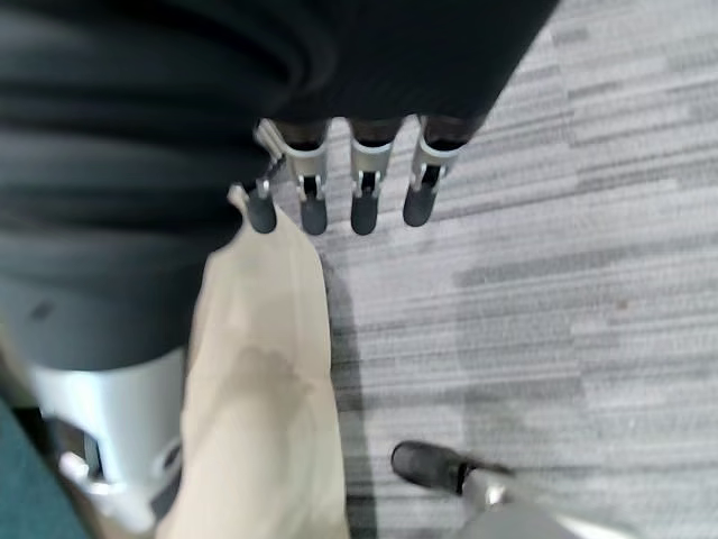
- Which has the lower depth value, the spot at (371, 265) or the spot at (53, 386)?
= spot at (53, 386)
- Which is closer to where the photo was taken from, the spot at (652, 174) or the spot at (463, 107)?
= spot at (463, 107)
- What's the distance from my viewpoint to the spot at (364, 65)? Report lengths in millimetres. Number only.
= 64
- distance camera the spot at (44, 356)
Report lengths in millimetres. Number only.
= 65
- If I drew a straight line from the spot at (463, 107) to the spot at (116, 339), how long would it be? Report lengths in millimetres. Number only.
= 86
